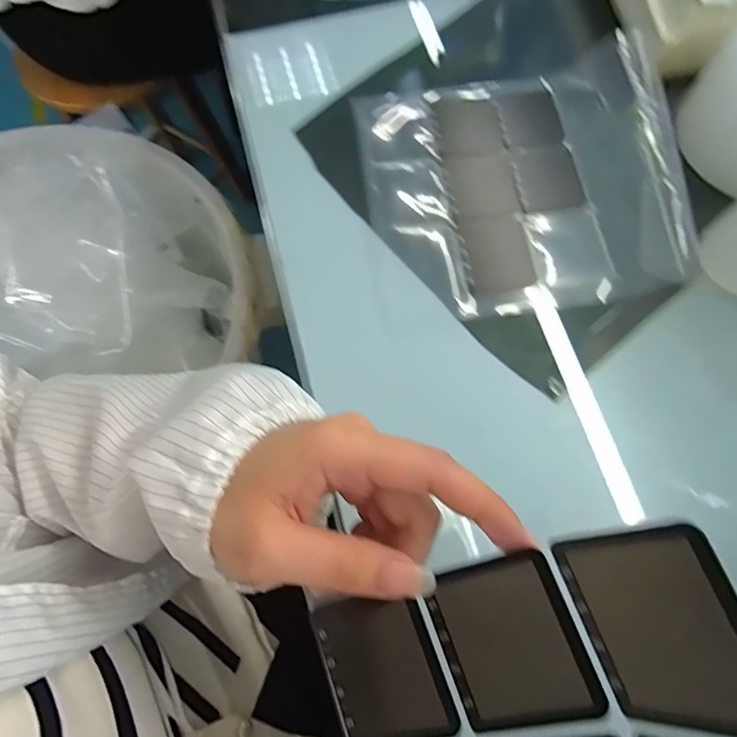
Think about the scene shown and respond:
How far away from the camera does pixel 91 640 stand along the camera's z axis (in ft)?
0.762

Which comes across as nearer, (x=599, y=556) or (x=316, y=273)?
(x=599, y=556)

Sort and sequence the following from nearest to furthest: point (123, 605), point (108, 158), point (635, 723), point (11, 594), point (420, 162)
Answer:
1. point (635, 723)
2. point (11, 594)
3. point (123, 605)
4. point (420, 162)
5. point (108, 158)

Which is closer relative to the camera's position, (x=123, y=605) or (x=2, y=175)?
(x=123, y=605)

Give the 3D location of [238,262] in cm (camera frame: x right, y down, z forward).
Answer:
(-15.4, -12.6, 57.0)

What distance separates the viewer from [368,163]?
1.190 feet

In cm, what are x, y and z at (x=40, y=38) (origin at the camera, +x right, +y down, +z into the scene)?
(-47.1, -47.4, 69.1)

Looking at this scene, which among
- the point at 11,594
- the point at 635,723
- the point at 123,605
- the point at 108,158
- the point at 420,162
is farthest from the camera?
the point at 108,158

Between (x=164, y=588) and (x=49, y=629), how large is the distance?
0.108 meters

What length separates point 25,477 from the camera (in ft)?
0.847

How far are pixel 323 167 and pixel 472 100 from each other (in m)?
0.131

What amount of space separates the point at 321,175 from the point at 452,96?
123 millimetres

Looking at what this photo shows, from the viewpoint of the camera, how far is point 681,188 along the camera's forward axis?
0.340m

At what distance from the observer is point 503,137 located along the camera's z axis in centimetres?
37.7

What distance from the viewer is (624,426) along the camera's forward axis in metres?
0.541

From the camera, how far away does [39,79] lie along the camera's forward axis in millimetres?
744

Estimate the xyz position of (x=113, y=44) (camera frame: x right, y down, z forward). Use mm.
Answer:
(-388, -493, 732)

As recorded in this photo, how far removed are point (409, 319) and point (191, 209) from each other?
16.08 inches

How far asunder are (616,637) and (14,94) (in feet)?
6.888

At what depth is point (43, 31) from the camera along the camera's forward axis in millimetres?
682

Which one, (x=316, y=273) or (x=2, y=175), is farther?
(x=2, y=175)

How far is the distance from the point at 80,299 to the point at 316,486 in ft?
1.746

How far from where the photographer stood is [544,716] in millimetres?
162
